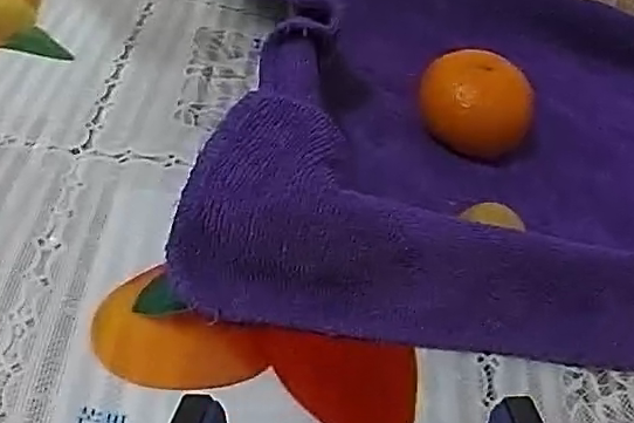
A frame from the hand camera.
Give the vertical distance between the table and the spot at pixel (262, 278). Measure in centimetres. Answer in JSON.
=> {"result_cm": 1.5}
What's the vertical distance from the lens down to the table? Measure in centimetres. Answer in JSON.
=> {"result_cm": 13.9}
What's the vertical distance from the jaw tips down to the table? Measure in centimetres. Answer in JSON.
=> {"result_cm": 3.1}
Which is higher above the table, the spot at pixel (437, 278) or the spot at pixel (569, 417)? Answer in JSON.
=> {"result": "spot at pixel (437, 278)"}
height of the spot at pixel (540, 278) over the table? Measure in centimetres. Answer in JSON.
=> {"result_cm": 2.9}
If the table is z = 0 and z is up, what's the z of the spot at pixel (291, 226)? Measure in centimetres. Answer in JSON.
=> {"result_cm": 3.0}
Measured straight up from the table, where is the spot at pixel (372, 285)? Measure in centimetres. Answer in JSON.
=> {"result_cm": 1.9}
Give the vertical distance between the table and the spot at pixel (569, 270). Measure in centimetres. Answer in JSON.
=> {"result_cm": 3.2}
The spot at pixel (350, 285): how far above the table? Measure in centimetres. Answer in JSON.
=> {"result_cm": 1.8}
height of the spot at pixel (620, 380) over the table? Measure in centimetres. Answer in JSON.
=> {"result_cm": 0.0}
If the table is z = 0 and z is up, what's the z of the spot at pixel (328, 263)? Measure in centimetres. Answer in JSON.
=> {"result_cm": 2.3}
